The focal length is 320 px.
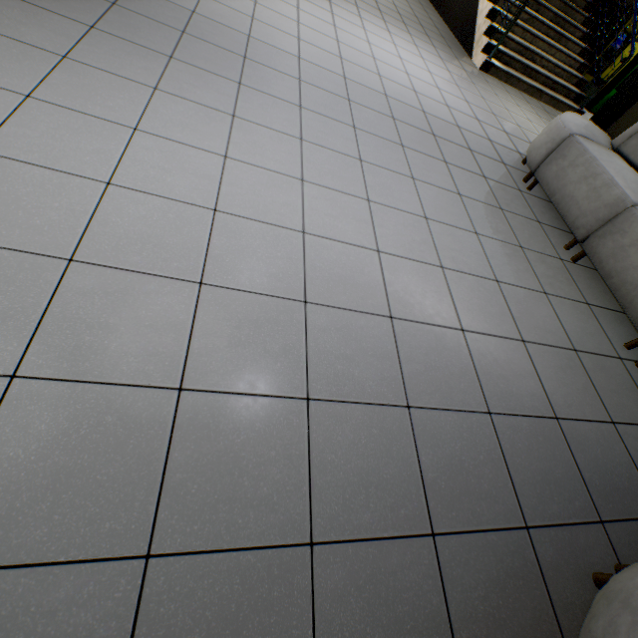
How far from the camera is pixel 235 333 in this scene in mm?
1385

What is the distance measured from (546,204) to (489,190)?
2.96 feet

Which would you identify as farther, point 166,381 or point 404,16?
point 404,16

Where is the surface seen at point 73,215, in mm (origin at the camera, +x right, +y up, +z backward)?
(-1079, 453, -1400)

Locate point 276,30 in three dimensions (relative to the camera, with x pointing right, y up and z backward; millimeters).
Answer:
(-448, 3052, -3373)

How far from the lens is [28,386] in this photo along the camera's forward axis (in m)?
1.03

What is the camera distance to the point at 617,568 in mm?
1438

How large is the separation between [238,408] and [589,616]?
4.72 ft

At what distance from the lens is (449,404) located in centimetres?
160

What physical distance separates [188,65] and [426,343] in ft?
8.67

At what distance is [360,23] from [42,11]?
13.9ft

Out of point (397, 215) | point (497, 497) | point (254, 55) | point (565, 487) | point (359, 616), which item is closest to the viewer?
point (359, 616)

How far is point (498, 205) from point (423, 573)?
10.1ft

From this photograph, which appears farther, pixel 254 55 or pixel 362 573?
pixel 254 55

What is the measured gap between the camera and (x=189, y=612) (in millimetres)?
892

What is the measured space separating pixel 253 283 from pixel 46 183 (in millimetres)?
1014

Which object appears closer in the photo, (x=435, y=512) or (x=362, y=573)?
(x=362, y=573)

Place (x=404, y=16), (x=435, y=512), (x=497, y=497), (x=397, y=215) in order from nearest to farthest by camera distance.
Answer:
(x=435, y=512), (x=497, y=497), (x=397, y=215), (x=404, y=16)

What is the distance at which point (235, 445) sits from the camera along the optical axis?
45.5 inches

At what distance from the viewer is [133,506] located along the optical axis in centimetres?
97

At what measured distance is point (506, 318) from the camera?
216 cm

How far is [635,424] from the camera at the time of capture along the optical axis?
6.75ft

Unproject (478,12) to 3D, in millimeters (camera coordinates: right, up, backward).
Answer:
(3076, 5931, -6172)
